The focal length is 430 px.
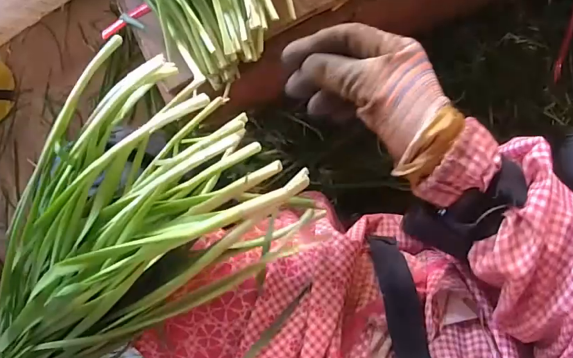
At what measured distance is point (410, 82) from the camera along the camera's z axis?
258 millimetres

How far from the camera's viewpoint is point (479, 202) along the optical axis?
0.819 feet

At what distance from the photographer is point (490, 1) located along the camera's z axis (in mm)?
555

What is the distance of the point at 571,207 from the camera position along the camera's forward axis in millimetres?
234

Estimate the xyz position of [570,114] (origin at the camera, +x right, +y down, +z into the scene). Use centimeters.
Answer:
(52.2, -11.7, 64.4)

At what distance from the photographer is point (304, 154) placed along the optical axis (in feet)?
2.019

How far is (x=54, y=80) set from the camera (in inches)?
33.38

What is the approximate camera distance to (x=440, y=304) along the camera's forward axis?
316 mm

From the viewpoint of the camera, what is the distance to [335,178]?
1.954ft

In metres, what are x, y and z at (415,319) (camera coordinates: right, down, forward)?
(0.106, 0.110, 0.317)

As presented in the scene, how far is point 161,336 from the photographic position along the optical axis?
32.0 centimetres
